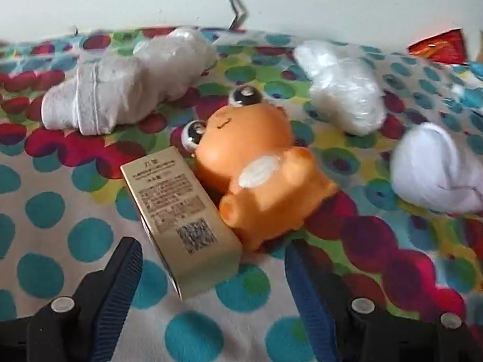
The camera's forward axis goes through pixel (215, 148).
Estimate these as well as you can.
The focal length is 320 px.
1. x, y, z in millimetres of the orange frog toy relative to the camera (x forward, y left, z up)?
(122, -23, -9)
